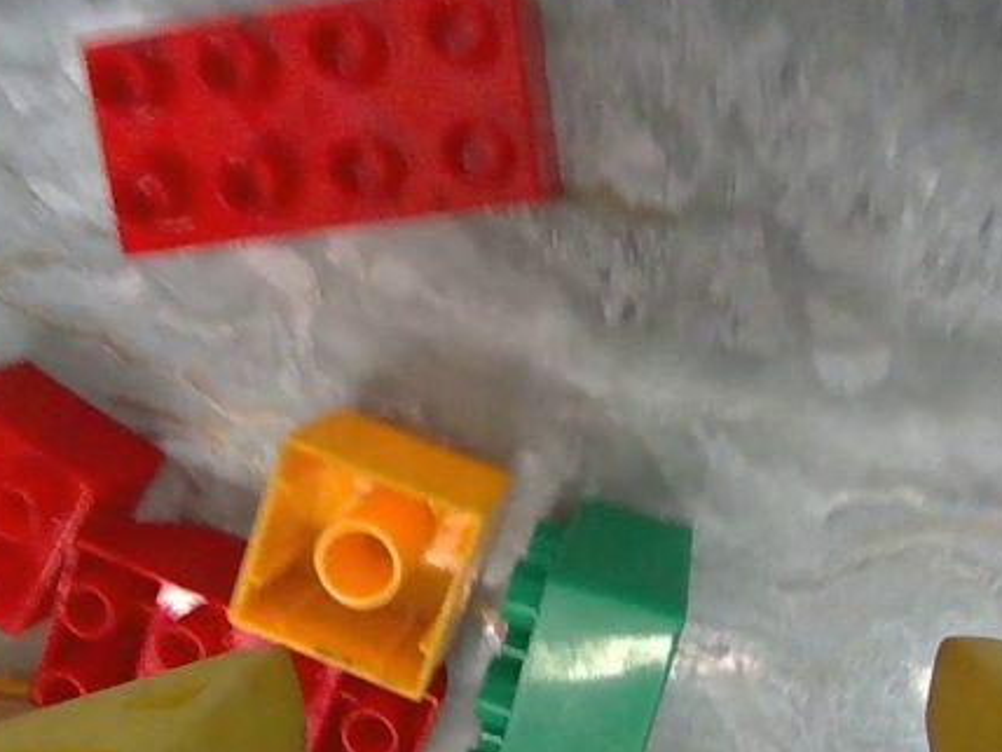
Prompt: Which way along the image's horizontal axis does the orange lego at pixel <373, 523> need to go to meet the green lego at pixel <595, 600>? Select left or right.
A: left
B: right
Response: B

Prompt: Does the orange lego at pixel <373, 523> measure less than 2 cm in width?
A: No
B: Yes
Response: A

